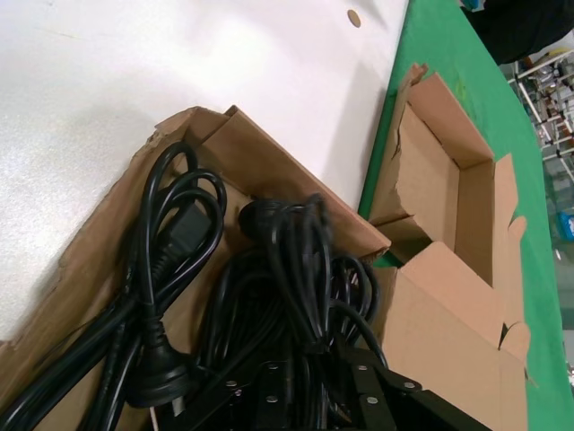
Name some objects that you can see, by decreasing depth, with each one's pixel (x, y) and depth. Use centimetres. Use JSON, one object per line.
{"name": "open cardboard box", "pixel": [451, 321], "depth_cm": 33.2}
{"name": "open cardboard box", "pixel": [250, 163], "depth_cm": 25.2}

